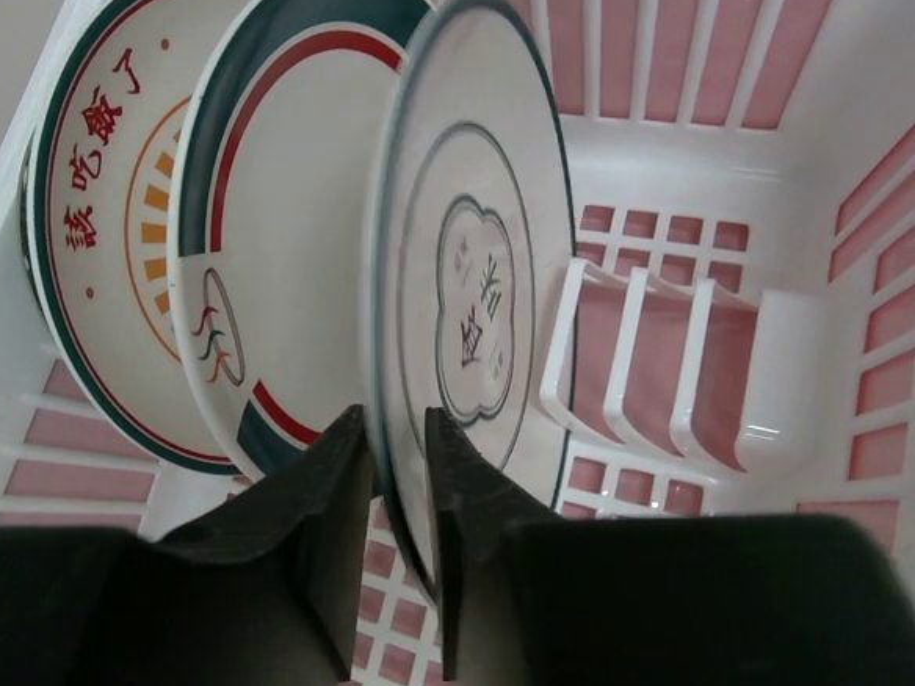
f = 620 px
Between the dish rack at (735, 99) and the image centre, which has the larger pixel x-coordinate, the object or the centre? the object
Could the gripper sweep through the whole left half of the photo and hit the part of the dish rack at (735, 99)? no
